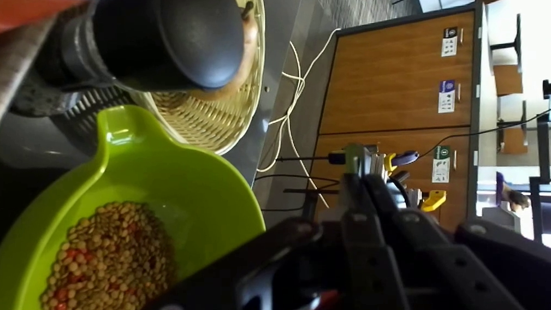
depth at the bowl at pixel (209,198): 1 ft
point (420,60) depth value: 7 ft
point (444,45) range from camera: 7 ft
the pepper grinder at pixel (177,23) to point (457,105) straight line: 7 ft
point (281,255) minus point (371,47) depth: -8 ft
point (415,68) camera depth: 7 ft
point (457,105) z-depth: 6 ft
